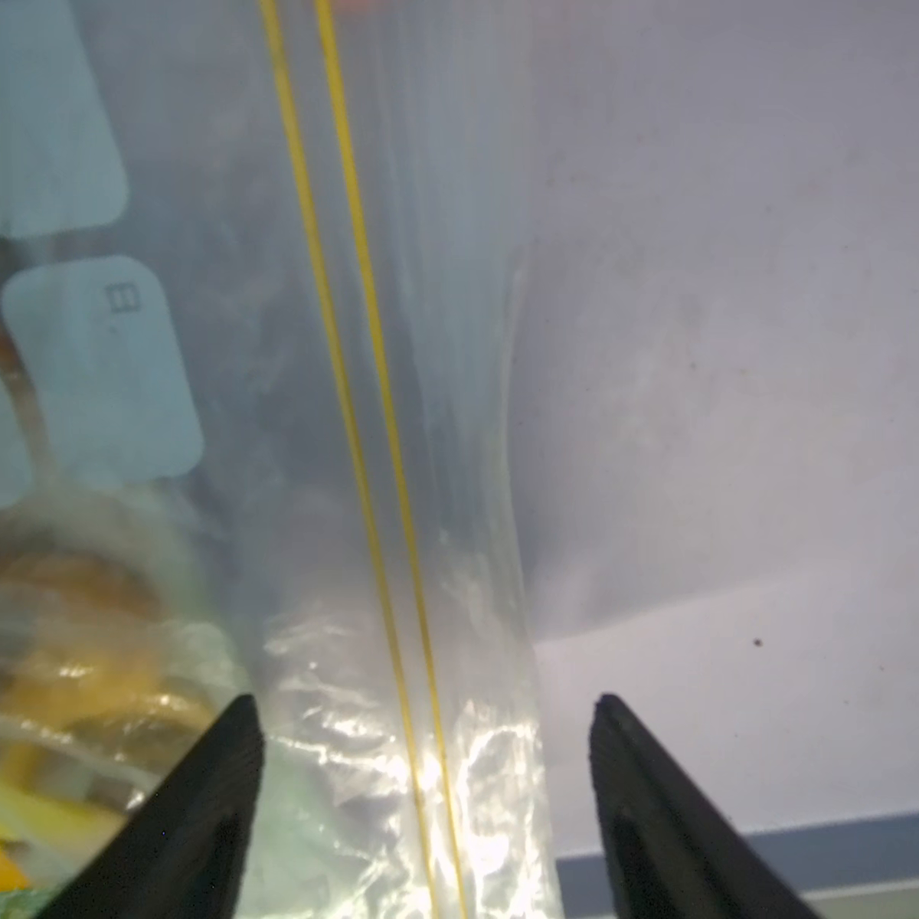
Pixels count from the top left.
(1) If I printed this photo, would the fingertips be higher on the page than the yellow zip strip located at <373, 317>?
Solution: No.
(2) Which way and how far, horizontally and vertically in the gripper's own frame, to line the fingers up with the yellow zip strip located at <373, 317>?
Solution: Shift 0.007 m left and 0.066 m up.
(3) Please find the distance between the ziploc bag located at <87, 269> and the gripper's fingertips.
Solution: Something like 0.091 m.
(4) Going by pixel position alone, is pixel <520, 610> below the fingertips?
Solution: No.
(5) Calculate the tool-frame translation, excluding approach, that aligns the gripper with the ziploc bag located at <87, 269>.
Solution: You'd move 0.051 m left and 0.073 m up.
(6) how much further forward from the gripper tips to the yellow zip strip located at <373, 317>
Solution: Still 0.021 m.
